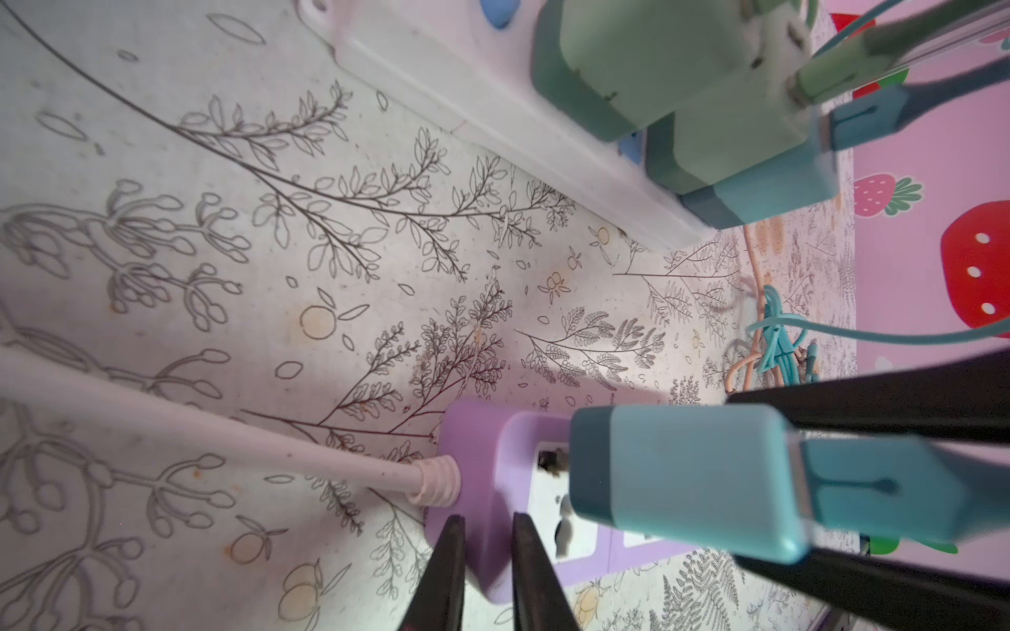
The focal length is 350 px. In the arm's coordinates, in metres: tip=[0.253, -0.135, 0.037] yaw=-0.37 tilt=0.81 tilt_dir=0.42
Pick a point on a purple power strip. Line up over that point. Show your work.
Purple power strip: at (489, 435)
Going straight down, the gripper lands at: (493, 526)
Gap right in the picture ≈ -0.003 m
Gap up in the picture ≈ 0.024 m
Picture right, in the arm's axes = (cos(yaw), sin(yaw)) = (cos(-0.37), sin(-0.37)) = (0.932, -0.362)
Picture up, in the arm's axes = (-sin(yaw), cos(yaw)) = (0.362, 0.932)
Move = gap right × picture right + gap up × picture up = -0.003 × (0.932, -0.362) + 0.024 × (0.362, 0.932) = (0.006, 0.023) m
Goal = tip + move = (0.253, -0.135) + (0.006, 0.023) = (0.259, -0.112) m
Length of the move = √(0.006² + 0.023²) = 0.024 m
Lined up to begin with (within 0.02 m)? 0.024 ≥ 0.02, so no
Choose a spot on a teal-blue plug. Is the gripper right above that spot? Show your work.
Teal-blue plug: at (878, 114)
Going straight down, the gripper lands at: (493, 526)
Gap right in the picture ≈ 0.104 m
Gap up in the picture ≈ 0.114 m
Picture right, in the arm's axes = (cos(yaw), sin(yaw)) = (cos(-0.37), sin(-0.37)) = (0.932, -0.362)
Picture up, in the arm's axes = (-sin(yaw), cos(yaw)) = (0.362, 0.932)
Move = gap right × picture right + gap up × picture up = 0.104 × (0.932, -0.362) + 0.114 × (0.362, 0.932) = (0.138, 0.069) m
Goal = tip + move = (0.253, -0.135) + (0.138, 0.069) = (0.391, -0.066) m
Length of the move = √(0.138² + 0.069²) = 0.154 m
Lined up (within 0.02 m)? 0.154 ≥ 0.02, so no
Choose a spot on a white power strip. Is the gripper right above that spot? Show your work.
White power strip: at (426, 49)
Going straight down, the gripper lands at: (493, 526)
Gap right in the picture ≈ -0.022 m
Gap up in the picture ≈ 0.116 m
Picture right, in the arm's axes = (cos(yaw), sin(yaw)) = (cos(-0.37), sin(-0.37)) = (0.932, -0.362)
Picture up, in the arm's axes = (-sin(yaw), cos(yaw)) = (0.362, 0.932)
Move = gap right × picture right + gap up × picture up = -0.022 × (0.932, -0.362) + 0.116 × (0.362, 0.932) = (0.021, 0.116) m
Goal = tip + move = (0.253, -0.135) + (0.021, 0.116) = (0.274, -0.019) m
Length of the move = √(0.021² + 0.116²) = 0.118 m
Lined up (within 0.02 m)? 0.118 ≥ 0.02, so no
